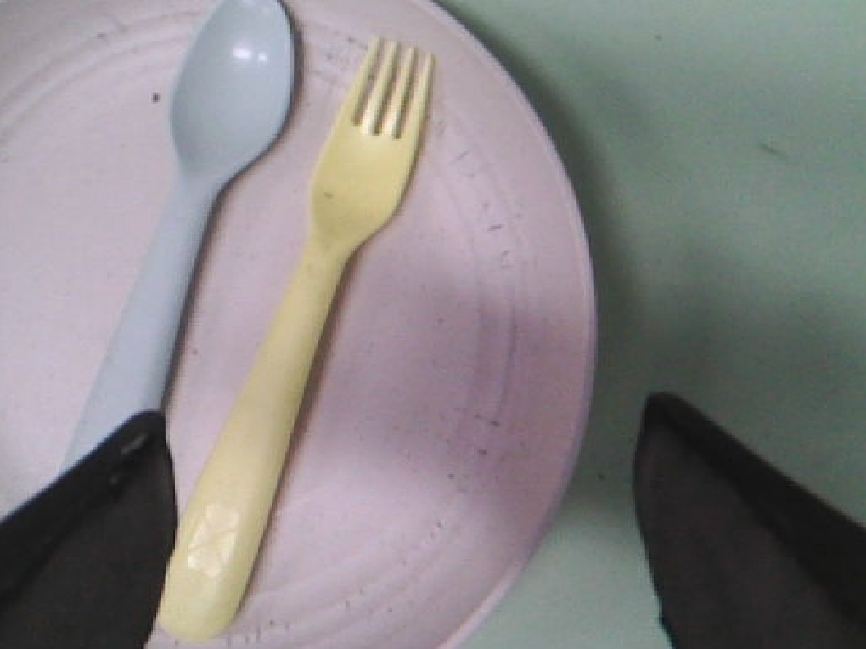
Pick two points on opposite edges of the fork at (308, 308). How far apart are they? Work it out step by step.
Physical span: about 16.0 cm
Edges: (178, 635), (412, 48)
Span in pixels = sqrt((412 - 178)^2 + (635 - 48)^2) = 632 px
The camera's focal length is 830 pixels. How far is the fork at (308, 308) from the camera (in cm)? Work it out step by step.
Distance from the camera = focal length * physical span / span in pixels = 830 * 16.0 / 632 = 21.0 cm
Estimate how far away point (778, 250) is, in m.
0.226
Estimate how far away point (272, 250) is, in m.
0.228
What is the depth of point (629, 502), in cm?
21.8
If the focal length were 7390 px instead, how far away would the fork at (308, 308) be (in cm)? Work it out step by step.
Distance from the camera = focal length * physical span / span in pixels = 7390 * 16.0 / 632 = 187.1 cm
